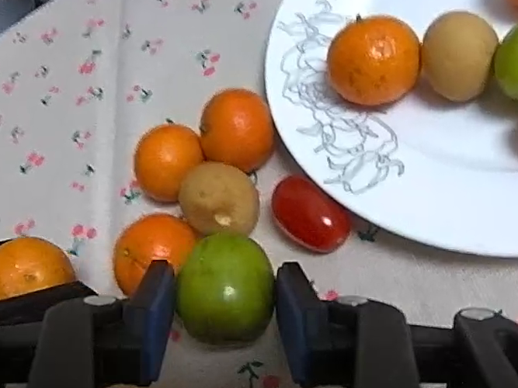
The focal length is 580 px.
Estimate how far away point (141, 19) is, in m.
0.323
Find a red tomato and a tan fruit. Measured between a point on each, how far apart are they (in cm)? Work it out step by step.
Red tomato: at (310, 214), depth ~ 17.7 cm
Tan fruit: at (218, 195), depth ~ 19.1 cm
Offset across the image ~ 2.9 cm
Depth offset = 19.1 - 17.7 = 1.4 cm
Straight-line distance = sqrt(offset across the image**2 + depth offset**2) = sqrt(2.9**2 + 1.4**2) = 3.2 cm
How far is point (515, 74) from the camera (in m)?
0.158
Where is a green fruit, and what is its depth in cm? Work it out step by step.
Location: (225, 289)
Opposite edges: (225, 233), (225, 344)
Apparent span = 344 - 233 = 111 px
Real span ~ 2.8 cm
Distance = focal length * real span / apparent span = 580 * 2.8 / 111 = 14.6 cm
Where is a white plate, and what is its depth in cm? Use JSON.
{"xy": [453, 192], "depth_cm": 16.0}
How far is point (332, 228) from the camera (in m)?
0.174
